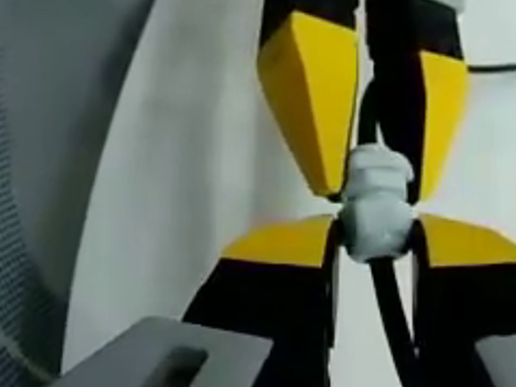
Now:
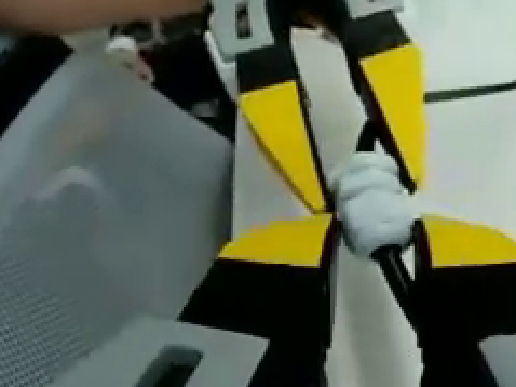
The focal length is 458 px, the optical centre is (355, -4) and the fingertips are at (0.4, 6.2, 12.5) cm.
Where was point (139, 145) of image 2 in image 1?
out of view
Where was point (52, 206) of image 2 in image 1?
out of view
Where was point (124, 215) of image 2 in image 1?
[22, 2]
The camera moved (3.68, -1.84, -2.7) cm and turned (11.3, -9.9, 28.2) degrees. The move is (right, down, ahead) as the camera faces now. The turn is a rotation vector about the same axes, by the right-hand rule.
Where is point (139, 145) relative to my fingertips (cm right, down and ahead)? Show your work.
Match in image 1: out of view, so can't triangulate
Depth: about 31.1 cm
Right of the camera: about -16.6 cm
Down from the camera: about 11.5 cm
Offset = (right, down, depth) - fingertips = (-16.6, 11.5, 31.1) - (0.4, 6.2, 12.5) = (-17.0, 5.3, 18.6) cm
Is that point where the fingertips would close? no
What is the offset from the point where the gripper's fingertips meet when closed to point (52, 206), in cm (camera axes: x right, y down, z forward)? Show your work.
Match in image 1: out of view, so can't triangulate
Depth: about 21.6 cm
Right of the camera: about -18.7 cm
Down from the camera: about 13.0 cm
Offset = (right, down, depth) - fingertips = (-18.7, 13.0, 21.6) - (0.4, 6.2, 12.5) = (-19.1, 6.8, 9.1) cm
Is that point where the fingertips would close? no
